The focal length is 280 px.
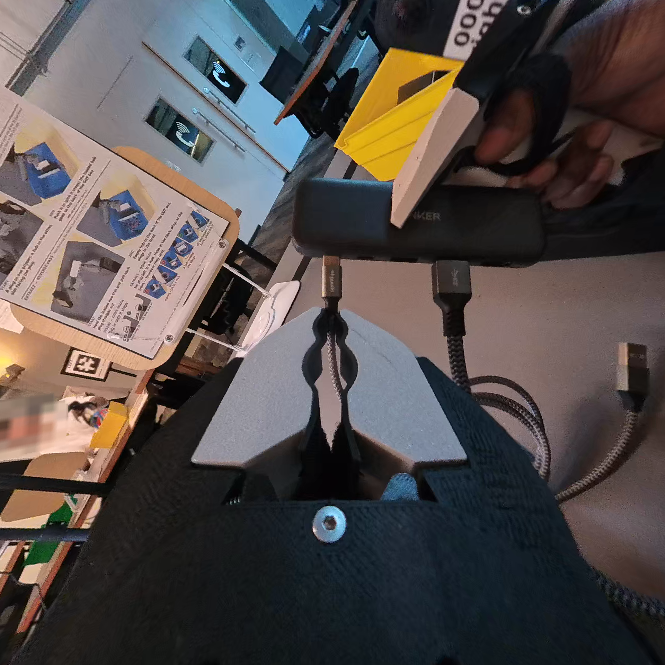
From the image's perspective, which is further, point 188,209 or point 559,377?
point 188,209

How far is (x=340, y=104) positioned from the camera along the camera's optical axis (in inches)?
96.56

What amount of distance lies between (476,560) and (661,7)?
0.197 m

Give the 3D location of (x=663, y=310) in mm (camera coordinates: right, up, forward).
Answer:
(187, 12, 157)

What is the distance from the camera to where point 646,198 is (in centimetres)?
14.7

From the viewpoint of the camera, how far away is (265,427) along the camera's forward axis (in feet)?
0.234

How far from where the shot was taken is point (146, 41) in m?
3.682

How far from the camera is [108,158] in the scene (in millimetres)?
454

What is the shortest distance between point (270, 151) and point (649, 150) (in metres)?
5.547

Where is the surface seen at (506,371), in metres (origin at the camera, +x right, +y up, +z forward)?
(0.128, -0.029, 0.206)

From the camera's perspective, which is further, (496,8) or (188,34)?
(188,34)

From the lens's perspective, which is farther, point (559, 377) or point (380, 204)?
point (559, 377)

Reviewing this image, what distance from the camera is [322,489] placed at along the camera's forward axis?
0.243m

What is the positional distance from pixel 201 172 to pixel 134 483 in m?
5.199

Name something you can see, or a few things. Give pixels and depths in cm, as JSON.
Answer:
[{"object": "wider plug", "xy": [451, 284], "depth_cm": 12.3}, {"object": "black USB hub", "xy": [360, 219], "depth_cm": 13.0}, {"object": "yellow bin", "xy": [388, 118], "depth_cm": 33.9}, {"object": "wooden board", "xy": [224, 211], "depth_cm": 51.9}]

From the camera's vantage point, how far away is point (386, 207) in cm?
13.2

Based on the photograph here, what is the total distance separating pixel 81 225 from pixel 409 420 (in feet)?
1.956

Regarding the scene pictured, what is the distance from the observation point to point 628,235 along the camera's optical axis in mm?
174
